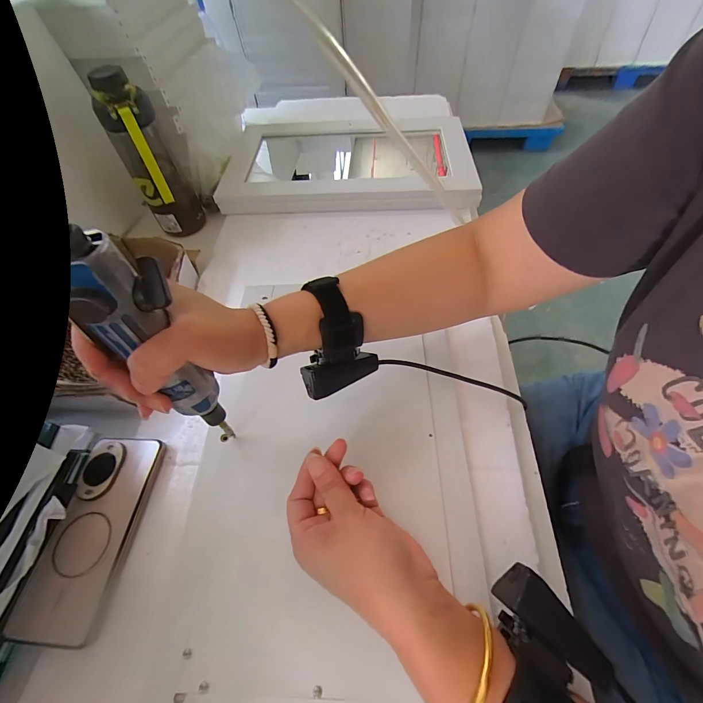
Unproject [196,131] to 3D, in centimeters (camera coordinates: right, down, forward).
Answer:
(-26.3, -37.5, 58.4)

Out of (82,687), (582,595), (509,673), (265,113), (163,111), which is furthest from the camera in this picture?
(265,113)

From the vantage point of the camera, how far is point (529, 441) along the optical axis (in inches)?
14.12

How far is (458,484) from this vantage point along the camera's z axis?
314 mm

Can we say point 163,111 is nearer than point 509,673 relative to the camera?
No

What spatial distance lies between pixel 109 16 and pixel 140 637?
0.71m

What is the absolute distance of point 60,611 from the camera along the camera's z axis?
277 mm

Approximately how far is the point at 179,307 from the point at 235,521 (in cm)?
20.1

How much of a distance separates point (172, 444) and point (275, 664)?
0.708 feet

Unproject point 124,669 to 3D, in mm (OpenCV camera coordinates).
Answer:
(-168, 236, 254)

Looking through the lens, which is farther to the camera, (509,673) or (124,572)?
(124,572)

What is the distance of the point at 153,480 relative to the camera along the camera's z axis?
0.34 meters

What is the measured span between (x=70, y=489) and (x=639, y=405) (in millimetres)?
458

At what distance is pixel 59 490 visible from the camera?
305 millimetres

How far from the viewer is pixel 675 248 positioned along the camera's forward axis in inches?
7.90

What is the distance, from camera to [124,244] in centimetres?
48.1

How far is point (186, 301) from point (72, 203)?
531mm

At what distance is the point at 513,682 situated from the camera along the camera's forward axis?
0.19 metres

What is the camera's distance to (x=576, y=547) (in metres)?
0.34

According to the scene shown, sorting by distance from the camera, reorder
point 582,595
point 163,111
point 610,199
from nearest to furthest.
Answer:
point 610,199, point 582,595, point 163,111

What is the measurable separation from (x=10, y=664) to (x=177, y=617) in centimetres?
14.6

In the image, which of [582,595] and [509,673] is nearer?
[509,673]

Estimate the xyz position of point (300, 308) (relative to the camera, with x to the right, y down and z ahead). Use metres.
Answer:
(-0.040, -0.033, 0.264)
